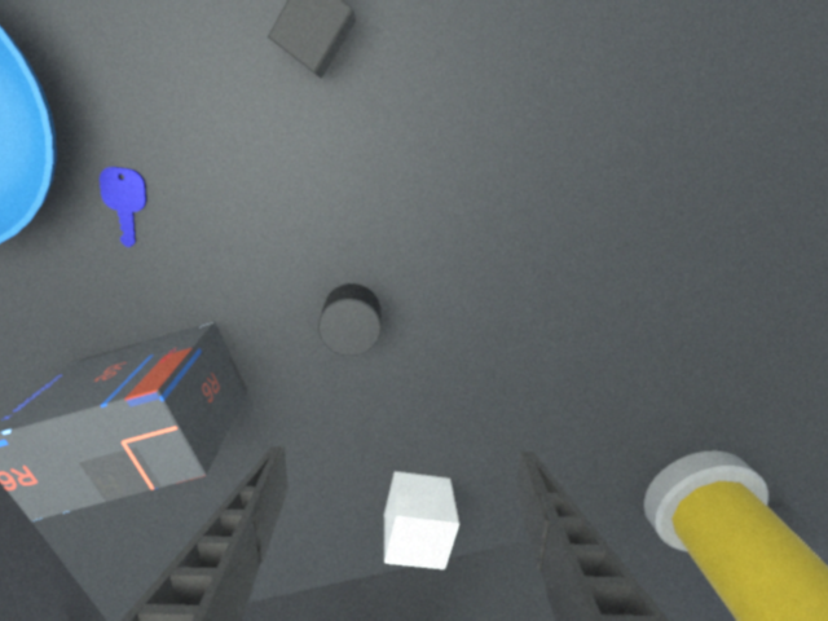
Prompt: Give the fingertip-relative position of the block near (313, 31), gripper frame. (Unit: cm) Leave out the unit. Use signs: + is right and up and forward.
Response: [-4.4, 14.4, 13.8]

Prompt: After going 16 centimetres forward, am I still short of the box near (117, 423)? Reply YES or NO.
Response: NO

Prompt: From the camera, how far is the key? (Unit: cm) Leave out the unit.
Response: 27.3

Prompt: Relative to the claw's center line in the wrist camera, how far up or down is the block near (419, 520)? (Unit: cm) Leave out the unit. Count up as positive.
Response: -15.5

